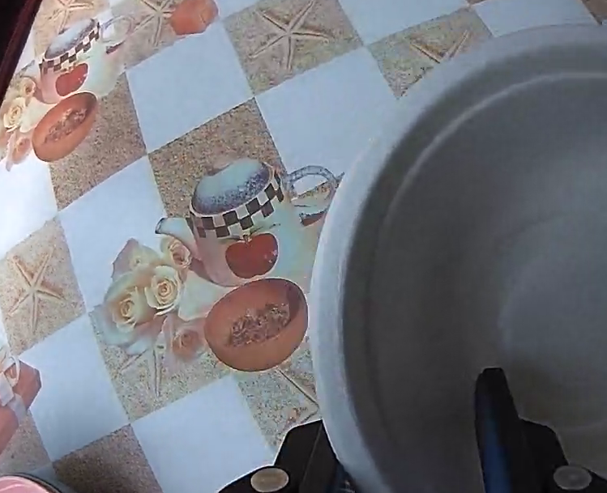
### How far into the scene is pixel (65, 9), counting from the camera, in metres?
I'd estimate 0.358 metres.

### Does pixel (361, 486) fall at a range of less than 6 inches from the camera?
yes

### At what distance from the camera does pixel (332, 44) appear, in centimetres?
Around 30.1 centimetres.

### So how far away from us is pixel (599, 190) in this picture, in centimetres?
It's about 11.7 centimetres away.

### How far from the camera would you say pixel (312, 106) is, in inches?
Close to 11.6 inches.

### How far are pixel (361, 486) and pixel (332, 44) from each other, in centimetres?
About 27.0 centimetres.

